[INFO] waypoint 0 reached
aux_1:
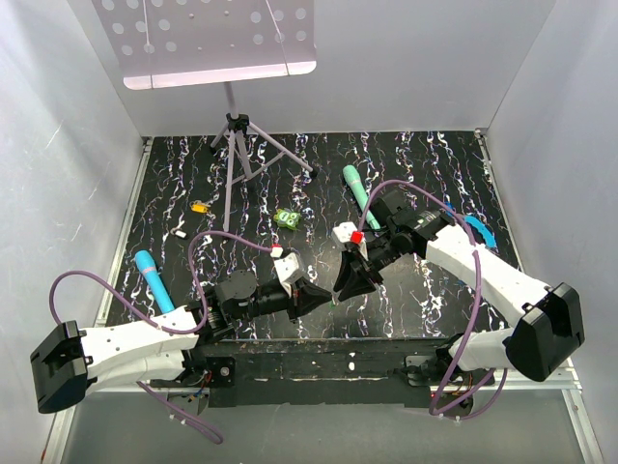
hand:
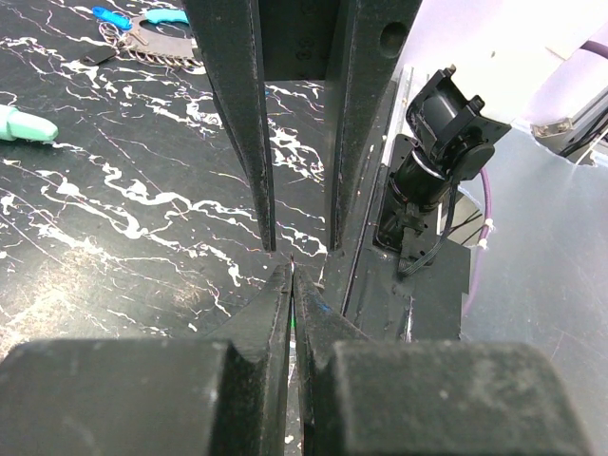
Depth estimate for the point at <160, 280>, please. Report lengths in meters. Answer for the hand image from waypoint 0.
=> 0.323 metres
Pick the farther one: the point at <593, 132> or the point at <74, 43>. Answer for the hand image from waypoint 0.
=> The point at <593, 132>
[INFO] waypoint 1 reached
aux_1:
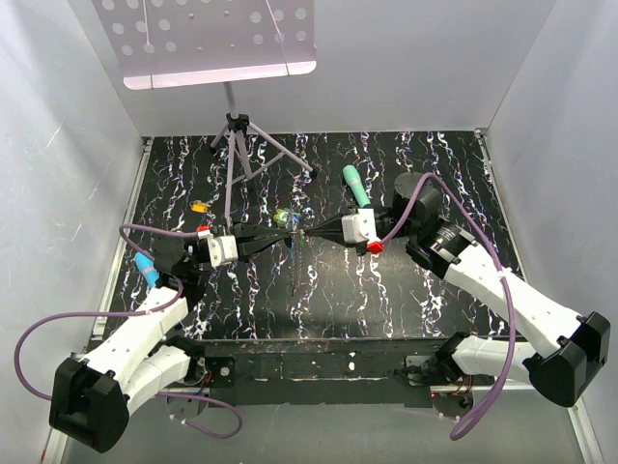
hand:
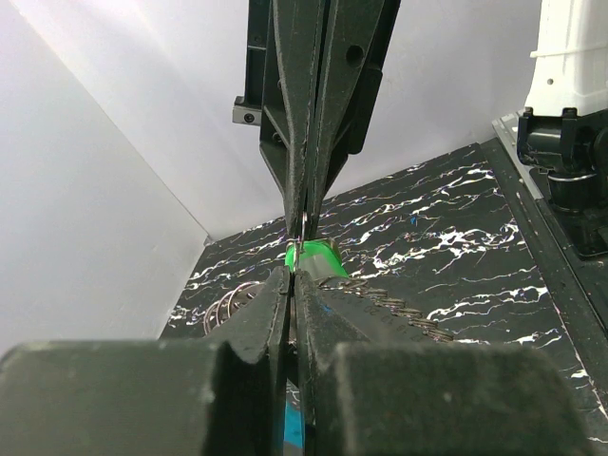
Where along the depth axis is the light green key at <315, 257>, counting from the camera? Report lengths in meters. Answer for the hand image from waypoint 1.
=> 0.154 metres
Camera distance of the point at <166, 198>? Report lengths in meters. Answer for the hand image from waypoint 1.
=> 0.948 metres
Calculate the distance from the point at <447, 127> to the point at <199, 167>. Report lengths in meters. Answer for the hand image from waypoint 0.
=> 0.255 metres
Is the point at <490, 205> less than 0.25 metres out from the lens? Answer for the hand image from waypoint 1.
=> No
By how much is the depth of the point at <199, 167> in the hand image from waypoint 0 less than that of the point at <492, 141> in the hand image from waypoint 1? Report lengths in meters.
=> 0.296 metres
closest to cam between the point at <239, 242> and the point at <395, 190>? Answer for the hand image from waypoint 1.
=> The point at <395, 190>
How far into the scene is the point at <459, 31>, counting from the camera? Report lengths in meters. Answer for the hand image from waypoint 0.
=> 0.575 metres
